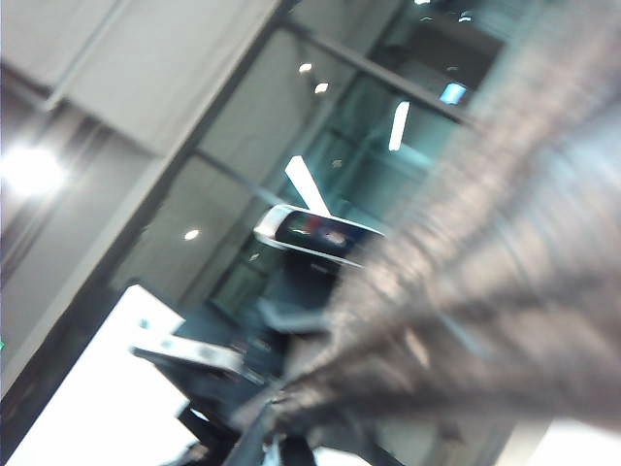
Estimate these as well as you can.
<question>Identify whichever of point 86,251 and point 81,15 lies farther from the camera.</question>
<answer>Point 86,251.</answer>
<question>Identify whichever of point 298,135 and point 49,261 lies farther from the camera.</question>
<answer>Point 298,135.</answer>
<question>How far off is point 33,349 from whoever took this picture? Round it.</question>
<answer>About 9 ft.</answer>
<question>Find the depth of point 475,22. Round it.</question>
<answer>About 10 ft.</answer>
<question>Camera-to-point 203,93 range? Round it.</question>
<answer>About 9 ft.</answer>
